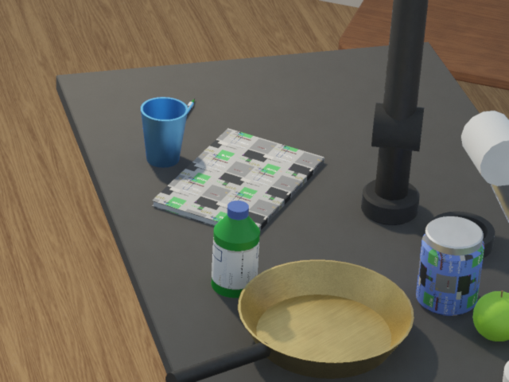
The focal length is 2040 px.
Operator: Roughly how far is the pan near x=316, y=321 from the book near x=238, y=178 in the actual scene, in cm? Leave out the unit.
Robot: 37
Operator: Roughly how far is the bottle near x=235, y=251 from the jar near x=450, y=266 in the actual scene, in cm? Leave out the unit.
Robot: 30
Operator: Roughly how far is point x=285, y=300 from point x=488, y=373 in the actual scene, in cm? Leave out the unit.
Robot: 31
Operator: Roughly how far is point x=486, y=122 from point x=343, y=58 in the actual scene, in cm? Leave out the unit.
Robot: 102
Operator: Roughly how far is point x=356, y=329 from point x=324, y=267 in the actual scene, in cm? Leave out the unit.
Robot: 11
Operator: How far off is point x=285, y=300 from whoever took this picture, in cm? Leave out the unit.
Robot: 287
Operator: Looking at this photo, what's the depth of point x=486, y=122, in cm? Leave out the unit.
Robot: 248
Operator: How much distance separates the camera from the bottle near x=235, y=251, in cm? Leave out the unit.
Robot: 283
